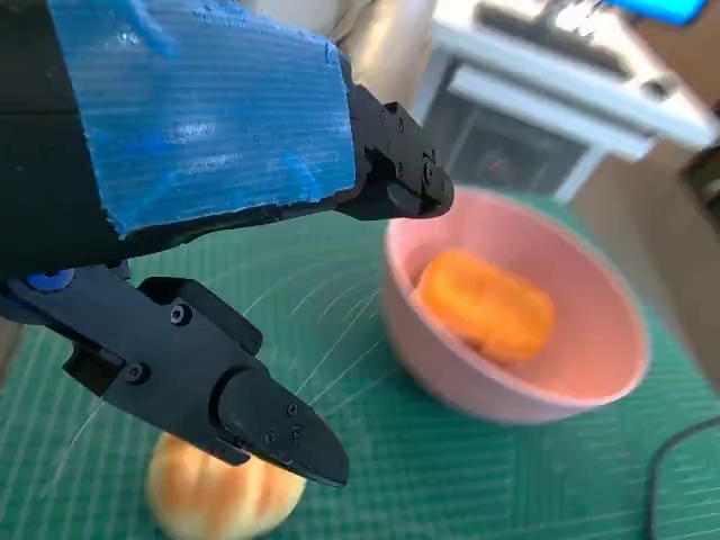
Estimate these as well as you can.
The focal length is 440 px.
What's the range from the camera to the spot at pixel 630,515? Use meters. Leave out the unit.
0.303
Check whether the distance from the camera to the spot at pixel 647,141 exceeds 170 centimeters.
No.
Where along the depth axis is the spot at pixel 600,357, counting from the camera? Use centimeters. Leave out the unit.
31.4
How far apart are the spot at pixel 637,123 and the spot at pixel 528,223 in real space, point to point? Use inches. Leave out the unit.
35.7
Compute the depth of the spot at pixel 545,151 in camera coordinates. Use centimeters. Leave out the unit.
131.8
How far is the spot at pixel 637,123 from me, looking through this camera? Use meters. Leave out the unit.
1.050
